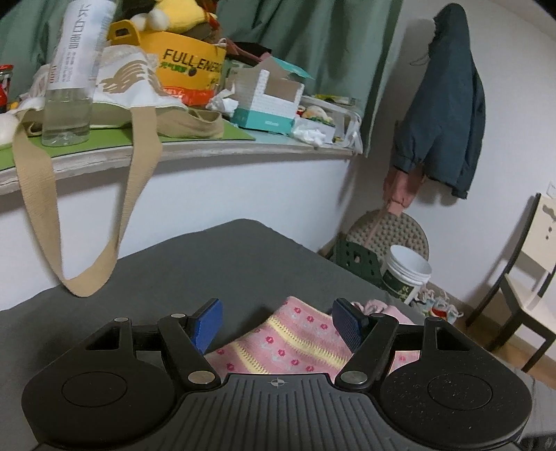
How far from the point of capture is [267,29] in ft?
3.07

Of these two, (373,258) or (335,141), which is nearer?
(335,141)

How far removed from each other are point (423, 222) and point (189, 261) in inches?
54.75

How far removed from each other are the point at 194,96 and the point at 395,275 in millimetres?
1028

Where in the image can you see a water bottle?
(70, 83)

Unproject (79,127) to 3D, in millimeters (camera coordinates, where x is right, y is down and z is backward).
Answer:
(-220, -128, -212)

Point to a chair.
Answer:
(525, 278)

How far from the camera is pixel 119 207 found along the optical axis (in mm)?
282

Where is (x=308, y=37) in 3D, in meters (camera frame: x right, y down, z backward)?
(0.127, -0.867, -0.869)

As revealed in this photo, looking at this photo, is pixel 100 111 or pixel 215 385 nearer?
pixel 215 385

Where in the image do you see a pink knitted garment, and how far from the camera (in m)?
(288, 343), 0.232 m

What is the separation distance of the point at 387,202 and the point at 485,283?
87.7cm

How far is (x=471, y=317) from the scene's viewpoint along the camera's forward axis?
1.24 m

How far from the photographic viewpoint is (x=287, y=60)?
3.191ft

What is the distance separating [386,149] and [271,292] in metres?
1.24

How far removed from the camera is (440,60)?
70.5 cm

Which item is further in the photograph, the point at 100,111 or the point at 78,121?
the point at 100,111

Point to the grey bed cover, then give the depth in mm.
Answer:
(215,264), 360 mm

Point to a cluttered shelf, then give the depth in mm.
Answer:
(195, 149), 328 mm

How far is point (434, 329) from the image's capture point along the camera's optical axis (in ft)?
0.27

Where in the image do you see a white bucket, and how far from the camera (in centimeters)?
(407, 274), 105.7 centimeters

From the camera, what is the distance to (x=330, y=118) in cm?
86.3

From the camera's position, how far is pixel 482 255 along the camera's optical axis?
47.52 inches
